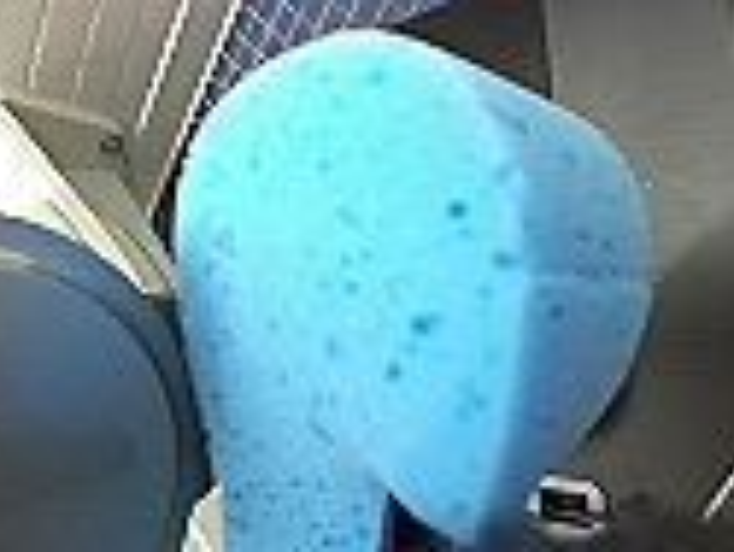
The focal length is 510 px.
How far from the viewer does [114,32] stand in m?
1.051

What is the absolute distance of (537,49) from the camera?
49.1 centimetres

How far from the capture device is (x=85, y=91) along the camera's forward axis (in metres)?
1.060

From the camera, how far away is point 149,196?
1.189 meters

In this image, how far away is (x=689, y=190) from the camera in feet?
1.282

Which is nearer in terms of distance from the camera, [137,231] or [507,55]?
[507,55]

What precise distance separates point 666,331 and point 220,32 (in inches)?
40.81

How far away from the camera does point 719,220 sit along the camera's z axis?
1.250 feet

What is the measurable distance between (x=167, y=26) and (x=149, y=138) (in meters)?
0.248

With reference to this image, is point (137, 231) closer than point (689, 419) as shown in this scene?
No

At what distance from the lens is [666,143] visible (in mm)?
400

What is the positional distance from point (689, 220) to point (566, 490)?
239 millimetres

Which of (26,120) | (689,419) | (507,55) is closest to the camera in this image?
(689,419)

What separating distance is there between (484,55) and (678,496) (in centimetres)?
42.5

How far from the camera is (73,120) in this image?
966 mm

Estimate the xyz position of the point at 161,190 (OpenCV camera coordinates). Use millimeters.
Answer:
(-472, -196, 1159)

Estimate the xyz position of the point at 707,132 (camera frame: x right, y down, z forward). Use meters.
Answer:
(0.249, -0.105, 0.385)

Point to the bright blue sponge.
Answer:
[408, 278]
